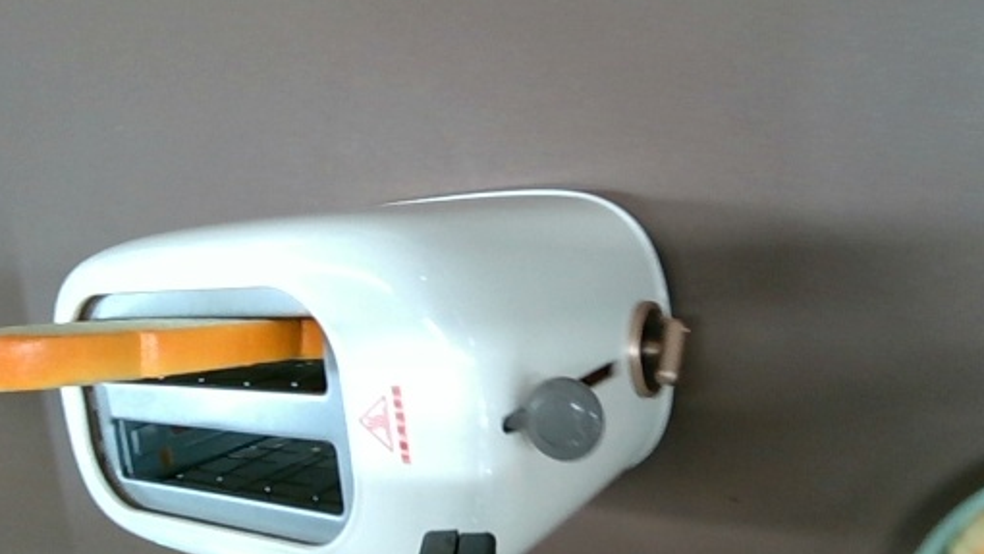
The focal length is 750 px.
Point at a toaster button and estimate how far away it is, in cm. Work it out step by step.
Location: (564, 419)
Edges: (528, 395), (598, 439)
Size in pixels = √((598 - 528)² + (439 - 395)²) = 83 px
Actual size ≈ 2.3 cm
Distance = focal length × actual size / size in pixels = 750 × 2.3 / 83 = 20.8 cm
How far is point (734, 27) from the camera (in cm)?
30.8
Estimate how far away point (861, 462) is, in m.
0.307
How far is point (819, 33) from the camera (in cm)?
29.2
